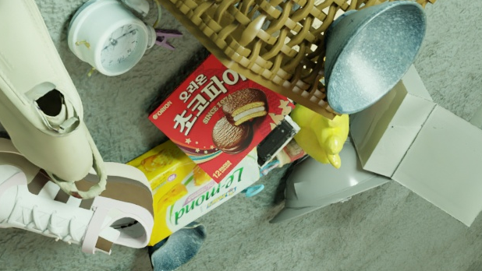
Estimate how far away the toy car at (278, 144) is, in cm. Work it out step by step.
Edge pixels: (296, 123), (257, 162)
Physical span: about 9.1 cm
Span in the image = sqrt((296 - 257)^2 + (162 - 123)^2) = 55 px
Focal length: about 720 px
Depth = focal length * physical span / span in the image = 720 * 9.1 / 55 = 119.1 cm
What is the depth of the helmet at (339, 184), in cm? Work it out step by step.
Edge pixels: (272, 222), (388, 177)
Physical span: about 23.3 cm
Span in the image = sqrt((388 - 272)^2 + (222 - 177)^2) = 124 px
Depth = focal length * physical span / span in the image = 720 * 23.3 / 124 = 135.3 cm
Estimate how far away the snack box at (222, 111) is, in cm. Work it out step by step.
Edge pixels: (207, 174), (285, 96)
Physical span: about 15.3 cm
Span in the image = sqrt((285 - 207)^2 + (174 - 96)^2) = 110 px
Depth = focal length * physical span / span in the image = 720 * 15.3 / 110 = 100.1 cm
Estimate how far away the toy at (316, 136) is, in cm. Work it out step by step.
Edge pixels: (290, 115), (349, 128)
Physical span: about 9.9 cm
Span in the image = sqrt((349 - 290)^2 + (128 - 115)^2) = 60 px
Depth = focal length * physical span / span in the image = 720 * 9.9 / 60 = 118.8 cm
